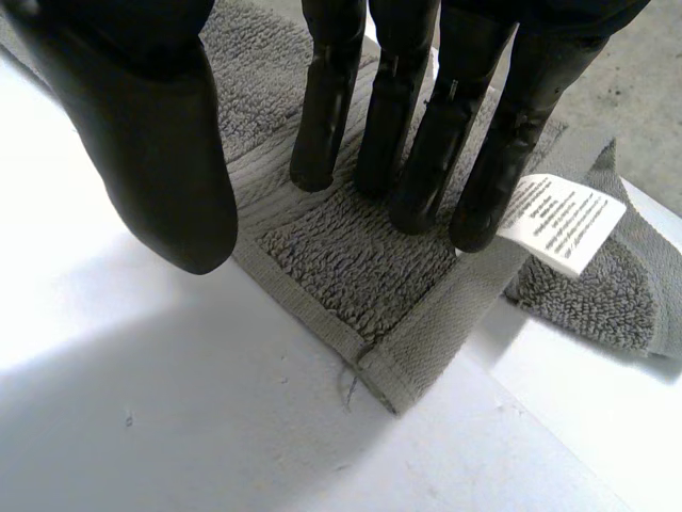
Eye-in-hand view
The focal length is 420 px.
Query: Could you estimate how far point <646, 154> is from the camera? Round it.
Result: Around 0.53 m.
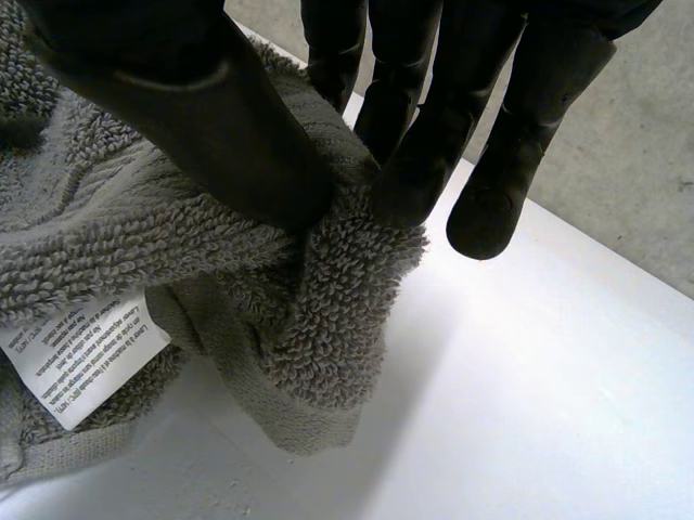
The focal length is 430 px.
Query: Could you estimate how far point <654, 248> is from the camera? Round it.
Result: Around 0.53 m.
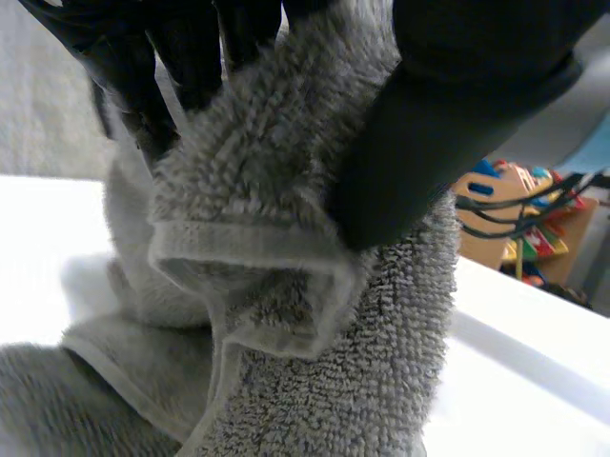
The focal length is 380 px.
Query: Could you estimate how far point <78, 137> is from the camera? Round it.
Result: Around 0.64 m.
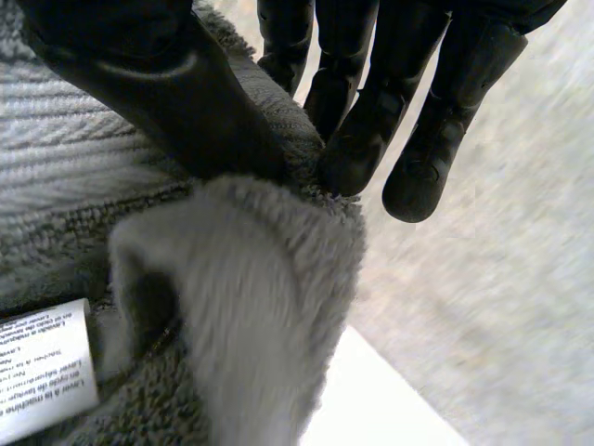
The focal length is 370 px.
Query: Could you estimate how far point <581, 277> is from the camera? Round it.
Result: Around 0.53 m.
